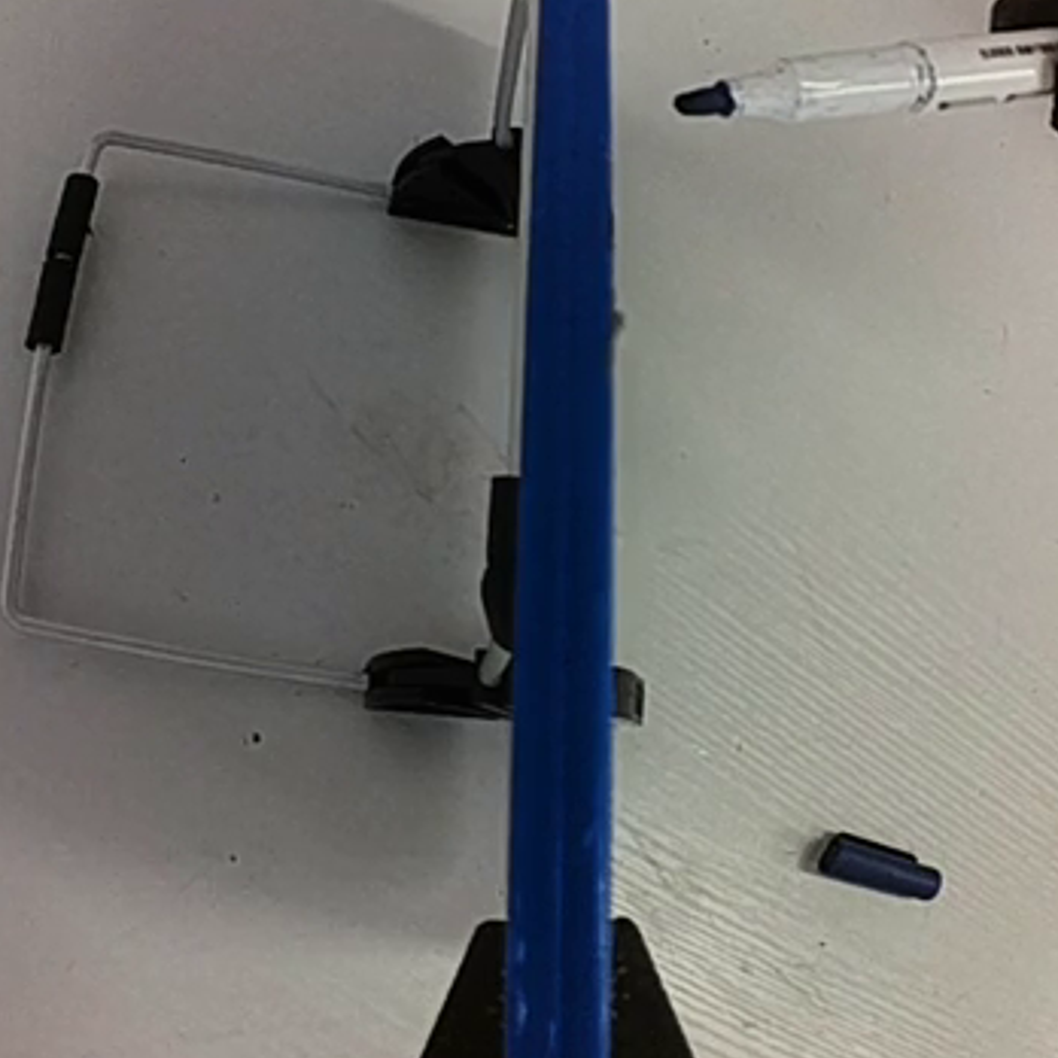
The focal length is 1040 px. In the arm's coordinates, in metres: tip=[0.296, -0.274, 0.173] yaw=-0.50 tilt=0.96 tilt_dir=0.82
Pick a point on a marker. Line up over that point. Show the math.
Marker: at (919, 80)
Going straight down, the gripper lands at: (347, 921)
Error right in the picture ≈ 0.037 m
Error up in the picture ≈ 0.098 m
Picture right, in the arm's axes = (cos(yaw), sin(yaw)) = (cos(-0.50), sin(-0.50)) = (0.878, -0.479)
Picture up, in the arm's axes = (-sin(yaw), cos(yaw)) = (0.479, 0.878)
Move = error right × picture right + error up × picture up = 0.037 × (0.878, -0.479) + 0.098 × (0.479, 0.878) = (0.079, 0.068) m
New position = tip + move = (0.296, -0.274) + (0.079, 0.068) = (0.375, -0.206) m
Distance to move = √(0.079² + 0.068²) = 0.104 m
Lined up already (within 0.02 m)? 0.104 ≥ 0.02, so no
